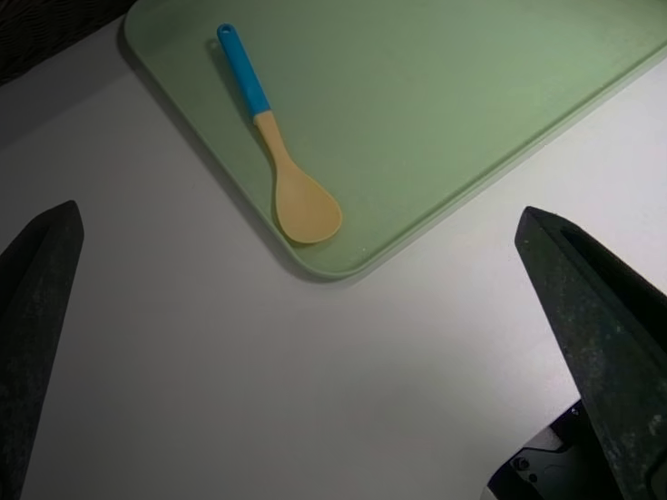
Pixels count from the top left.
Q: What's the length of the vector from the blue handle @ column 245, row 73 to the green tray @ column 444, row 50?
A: 0.155 metres
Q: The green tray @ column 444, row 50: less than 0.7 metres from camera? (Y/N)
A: Y
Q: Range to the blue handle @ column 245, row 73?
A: 0.408 metres
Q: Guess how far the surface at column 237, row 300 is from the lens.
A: 0.376 metres
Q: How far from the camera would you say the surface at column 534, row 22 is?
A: 0.474 metres
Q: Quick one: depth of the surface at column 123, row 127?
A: 0.406 metres
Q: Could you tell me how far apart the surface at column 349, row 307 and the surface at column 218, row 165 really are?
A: 0.134 metres
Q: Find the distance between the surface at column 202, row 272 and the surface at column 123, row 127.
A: 0.125 metres
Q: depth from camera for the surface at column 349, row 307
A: 0.384 metres
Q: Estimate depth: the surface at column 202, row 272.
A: 0.379 metres
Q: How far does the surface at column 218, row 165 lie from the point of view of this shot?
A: 0.405 metres
